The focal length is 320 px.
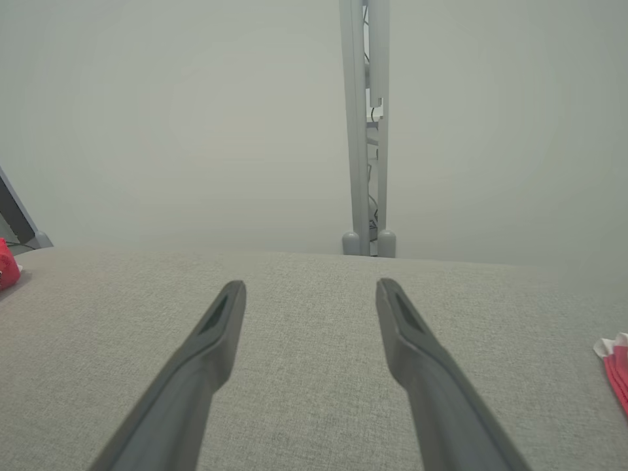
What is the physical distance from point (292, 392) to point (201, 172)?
593mm

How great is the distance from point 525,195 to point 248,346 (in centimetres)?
55.9

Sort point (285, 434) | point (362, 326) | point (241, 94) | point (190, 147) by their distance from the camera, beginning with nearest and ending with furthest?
point (285, 434) → point (362, 326) → point (241, 94) → point (190, 147)

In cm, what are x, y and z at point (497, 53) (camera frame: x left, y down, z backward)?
(-27.8, -27.6, -48.9)

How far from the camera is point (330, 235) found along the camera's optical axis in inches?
28.25

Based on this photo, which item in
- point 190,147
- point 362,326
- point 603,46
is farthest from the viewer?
point 190,147

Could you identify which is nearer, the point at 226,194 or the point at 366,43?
the point at 366,43

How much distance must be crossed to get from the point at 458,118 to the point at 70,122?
0.83 m

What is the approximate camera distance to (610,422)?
0.19 meters

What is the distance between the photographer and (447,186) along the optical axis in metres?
0.61

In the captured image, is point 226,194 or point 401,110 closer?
point 401,110

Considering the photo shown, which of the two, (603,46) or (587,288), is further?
(603,46)

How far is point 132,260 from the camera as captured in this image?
1.489 feet

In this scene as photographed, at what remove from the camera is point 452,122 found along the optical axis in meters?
0.55

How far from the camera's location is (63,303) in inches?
14.06

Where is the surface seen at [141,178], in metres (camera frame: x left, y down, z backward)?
(0.411, -0.134, -0.756)

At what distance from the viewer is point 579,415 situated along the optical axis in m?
0.20

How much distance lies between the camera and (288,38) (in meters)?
0.54

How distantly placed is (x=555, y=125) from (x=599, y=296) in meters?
0.34

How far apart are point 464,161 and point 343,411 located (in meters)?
0.51

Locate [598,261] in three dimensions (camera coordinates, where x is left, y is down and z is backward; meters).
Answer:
(-0.535, 0.049, -0.607)

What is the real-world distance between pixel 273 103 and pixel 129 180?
423 millimetres

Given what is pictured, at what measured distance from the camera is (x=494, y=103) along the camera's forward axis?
0.52 metres
